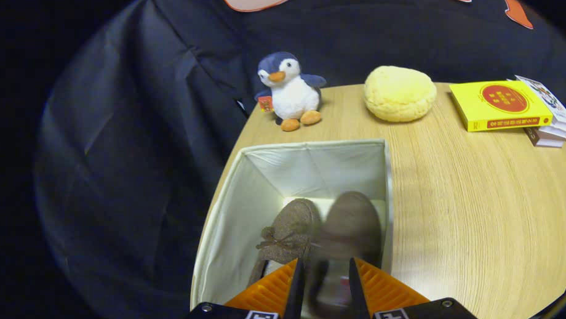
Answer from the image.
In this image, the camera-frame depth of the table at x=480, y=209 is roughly 20.9 cm.
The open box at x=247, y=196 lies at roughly 27.4 cm from the camera.
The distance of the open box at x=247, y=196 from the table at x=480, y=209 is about 39.0 cm.
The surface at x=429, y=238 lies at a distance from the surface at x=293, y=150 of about 26.2 cm.
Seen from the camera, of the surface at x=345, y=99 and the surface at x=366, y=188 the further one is the surface at x=345, y=99.
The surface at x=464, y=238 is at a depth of 19.8 cm.
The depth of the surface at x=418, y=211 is 27.0 cm.
